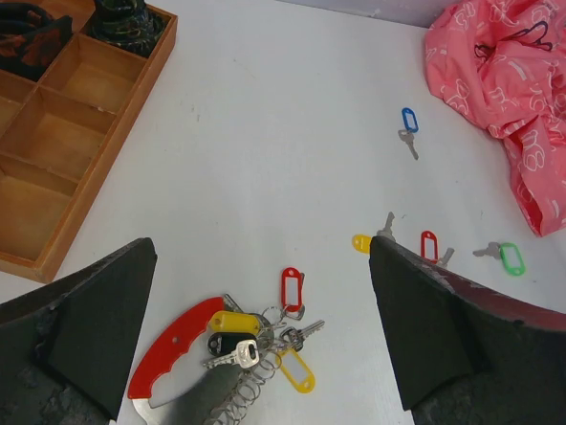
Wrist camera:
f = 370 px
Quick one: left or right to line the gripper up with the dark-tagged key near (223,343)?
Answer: left
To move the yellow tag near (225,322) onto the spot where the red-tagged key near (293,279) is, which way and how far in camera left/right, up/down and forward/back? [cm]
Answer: 6.9 cm right, 3.1 cm up, 4.9 cm forward
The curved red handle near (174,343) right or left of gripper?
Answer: left
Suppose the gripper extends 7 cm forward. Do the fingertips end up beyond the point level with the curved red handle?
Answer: yes
